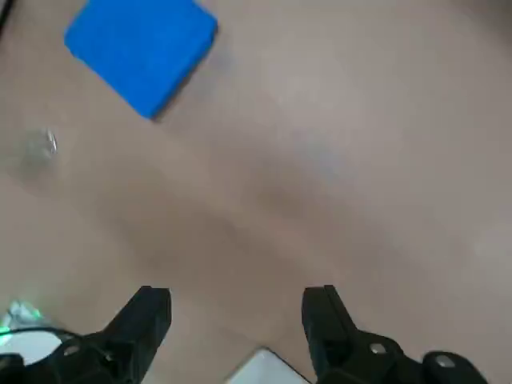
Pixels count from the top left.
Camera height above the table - 50 cm
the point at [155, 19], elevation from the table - 3 cm
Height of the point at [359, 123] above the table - 0 cm
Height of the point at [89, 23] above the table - 4 cm
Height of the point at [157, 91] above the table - 3 cm
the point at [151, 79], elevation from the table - 3 cm
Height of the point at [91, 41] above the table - 4 cm
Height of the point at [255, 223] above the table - 0 cm
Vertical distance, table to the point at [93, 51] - 3 cm
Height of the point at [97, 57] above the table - 3 cm
